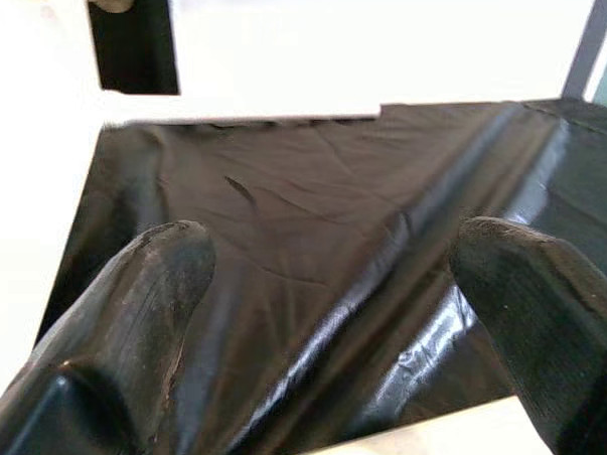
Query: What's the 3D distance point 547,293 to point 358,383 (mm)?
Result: 137
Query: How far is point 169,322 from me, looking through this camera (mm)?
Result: 76
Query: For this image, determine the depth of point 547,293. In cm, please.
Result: 6.8
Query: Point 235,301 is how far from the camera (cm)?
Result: 23.0
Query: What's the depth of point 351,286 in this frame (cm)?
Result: 24.8
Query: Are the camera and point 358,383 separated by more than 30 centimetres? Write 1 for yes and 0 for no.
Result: 0
